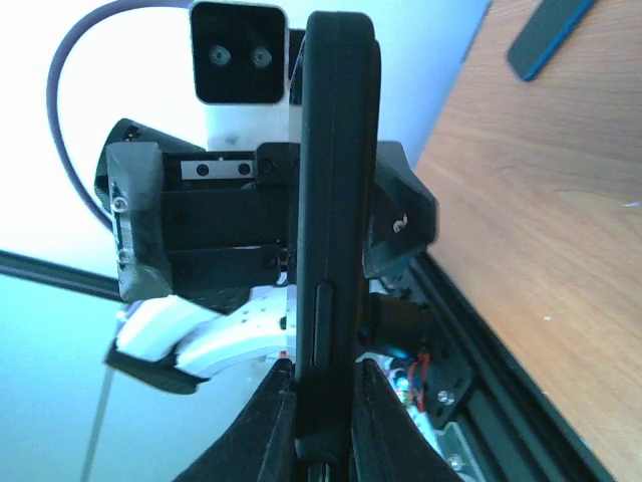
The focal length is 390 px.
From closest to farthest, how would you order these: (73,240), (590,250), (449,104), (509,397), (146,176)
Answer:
(146,176), (590,250), (509,397), (449,104), (73,240)

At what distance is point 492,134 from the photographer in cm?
41.6

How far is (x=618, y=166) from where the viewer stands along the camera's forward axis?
0.262 m

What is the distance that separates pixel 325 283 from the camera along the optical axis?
0.221 feet

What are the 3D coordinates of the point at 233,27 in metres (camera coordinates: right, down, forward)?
(-0.038, -0.092, 0.169)

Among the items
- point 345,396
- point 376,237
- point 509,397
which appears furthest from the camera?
point 509,397

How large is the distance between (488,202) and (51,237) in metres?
0.682

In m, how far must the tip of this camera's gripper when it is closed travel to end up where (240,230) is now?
0.106

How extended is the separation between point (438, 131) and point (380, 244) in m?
0.417

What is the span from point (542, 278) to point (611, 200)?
0.235 feet

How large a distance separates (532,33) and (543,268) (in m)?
0.246

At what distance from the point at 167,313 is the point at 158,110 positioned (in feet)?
1.091

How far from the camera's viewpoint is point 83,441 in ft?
3.177

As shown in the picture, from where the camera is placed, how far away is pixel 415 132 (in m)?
0.641

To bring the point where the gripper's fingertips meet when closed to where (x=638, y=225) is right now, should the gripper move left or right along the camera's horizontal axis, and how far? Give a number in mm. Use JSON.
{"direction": "right", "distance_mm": 193}

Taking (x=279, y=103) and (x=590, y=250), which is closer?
(x=279, y=103)

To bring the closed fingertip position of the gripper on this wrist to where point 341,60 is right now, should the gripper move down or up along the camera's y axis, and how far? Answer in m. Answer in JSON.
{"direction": "up", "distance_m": 0.060}

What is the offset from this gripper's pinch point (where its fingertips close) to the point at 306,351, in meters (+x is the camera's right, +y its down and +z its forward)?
(-0.004, -0.012, -0.025)

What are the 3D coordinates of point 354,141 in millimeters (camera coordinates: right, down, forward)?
(5, -16, 63)

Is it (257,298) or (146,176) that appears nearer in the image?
(146,176)

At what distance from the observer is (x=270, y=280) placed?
0.619 ft

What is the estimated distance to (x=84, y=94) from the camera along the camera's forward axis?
22.03 inches

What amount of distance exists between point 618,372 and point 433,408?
0.166 metres

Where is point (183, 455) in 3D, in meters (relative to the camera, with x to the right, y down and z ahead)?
(-0.362, 0.568, 1.023)

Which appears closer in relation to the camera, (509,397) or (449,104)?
(509,397)

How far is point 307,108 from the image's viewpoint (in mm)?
62

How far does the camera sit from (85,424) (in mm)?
947
